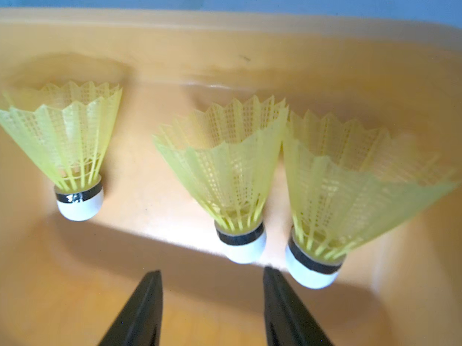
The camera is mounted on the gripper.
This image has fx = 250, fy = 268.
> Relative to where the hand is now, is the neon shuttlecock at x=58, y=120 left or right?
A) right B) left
B)
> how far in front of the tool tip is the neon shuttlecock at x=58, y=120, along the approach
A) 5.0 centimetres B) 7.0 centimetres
A)
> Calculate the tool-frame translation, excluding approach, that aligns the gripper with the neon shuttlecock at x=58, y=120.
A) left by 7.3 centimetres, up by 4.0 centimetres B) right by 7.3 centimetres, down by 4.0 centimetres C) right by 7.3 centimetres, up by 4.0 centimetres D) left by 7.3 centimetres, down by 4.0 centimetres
A)
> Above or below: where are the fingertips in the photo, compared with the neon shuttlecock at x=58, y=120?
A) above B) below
B)
